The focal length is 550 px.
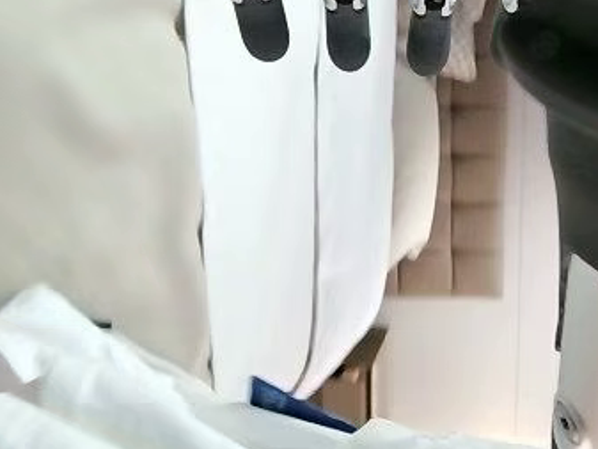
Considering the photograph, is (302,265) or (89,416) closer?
(89,416)

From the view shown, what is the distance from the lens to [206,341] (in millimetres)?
650

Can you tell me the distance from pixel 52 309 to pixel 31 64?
168 mm

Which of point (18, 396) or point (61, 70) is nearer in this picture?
point (18, 396)

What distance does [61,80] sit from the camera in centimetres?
43.0

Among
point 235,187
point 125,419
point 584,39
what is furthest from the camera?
point 235,187

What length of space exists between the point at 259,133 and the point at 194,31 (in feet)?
0.616

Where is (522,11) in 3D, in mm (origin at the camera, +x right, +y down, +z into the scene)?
(25, -24, 58)

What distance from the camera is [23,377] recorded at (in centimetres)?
27.5

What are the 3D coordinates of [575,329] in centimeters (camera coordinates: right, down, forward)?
(3.5, 1.4, 6.7)

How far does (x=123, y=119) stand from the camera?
49.4 cm

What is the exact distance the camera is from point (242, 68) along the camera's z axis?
2.256 feet

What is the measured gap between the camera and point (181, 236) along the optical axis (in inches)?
23.22

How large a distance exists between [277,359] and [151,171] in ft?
1.424

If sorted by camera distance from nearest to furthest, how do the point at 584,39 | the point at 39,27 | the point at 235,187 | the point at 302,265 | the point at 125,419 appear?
the point at 584,39 → the point at 125,419 → the point at 39,27 → the point at 235,187 → the point at 302,265

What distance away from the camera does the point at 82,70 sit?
447mm

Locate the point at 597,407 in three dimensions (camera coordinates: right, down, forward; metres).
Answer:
(0.038, 0.023, 0.068)

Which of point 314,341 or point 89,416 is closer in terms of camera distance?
point 89,416

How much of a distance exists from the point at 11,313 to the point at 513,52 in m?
0.384

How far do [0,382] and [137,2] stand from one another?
0.344m

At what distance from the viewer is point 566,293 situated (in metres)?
0.068

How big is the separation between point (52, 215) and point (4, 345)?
0.495 ft

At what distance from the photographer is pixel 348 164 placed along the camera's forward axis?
1.082 metres
